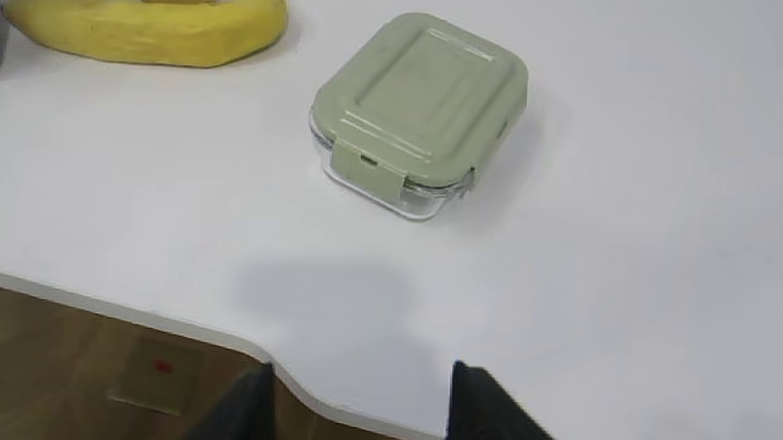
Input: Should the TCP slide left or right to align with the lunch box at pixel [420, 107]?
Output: right
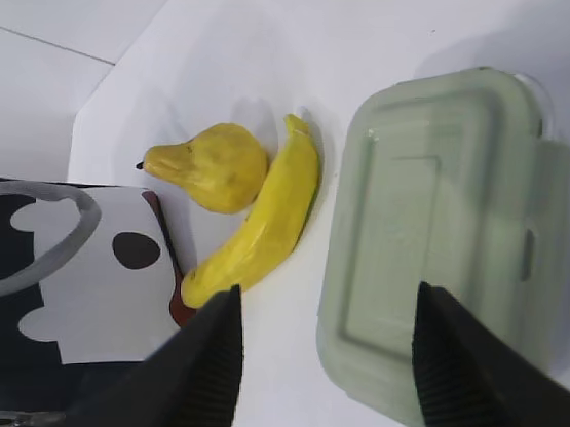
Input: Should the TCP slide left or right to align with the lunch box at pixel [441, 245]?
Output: right
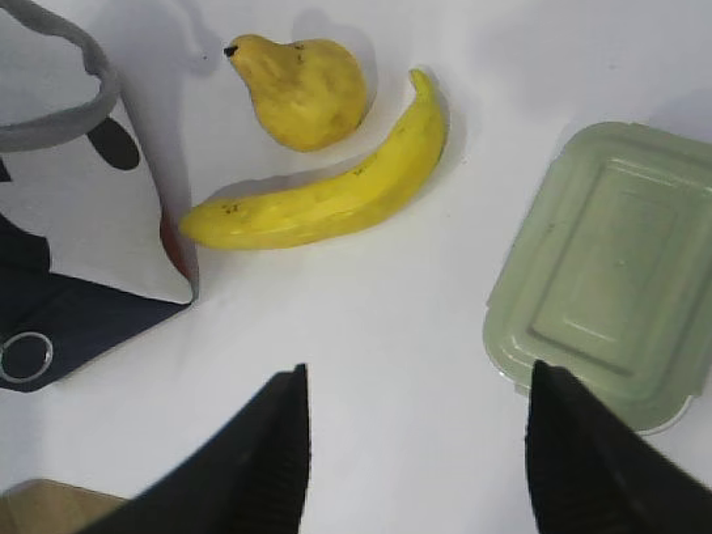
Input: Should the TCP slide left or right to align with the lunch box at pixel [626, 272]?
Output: right
